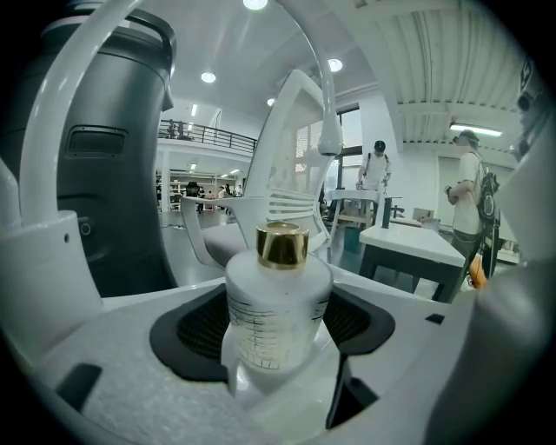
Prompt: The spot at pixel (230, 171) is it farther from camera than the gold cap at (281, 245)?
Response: yes

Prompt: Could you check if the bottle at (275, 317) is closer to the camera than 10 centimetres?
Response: yes

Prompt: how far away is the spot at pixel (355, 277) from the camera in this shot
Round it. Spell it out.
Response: sixteen centimetres

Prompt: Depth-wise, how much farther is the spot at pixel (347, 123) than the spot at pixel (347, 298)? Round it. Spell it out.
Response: three hundred ninety-seven centimetres

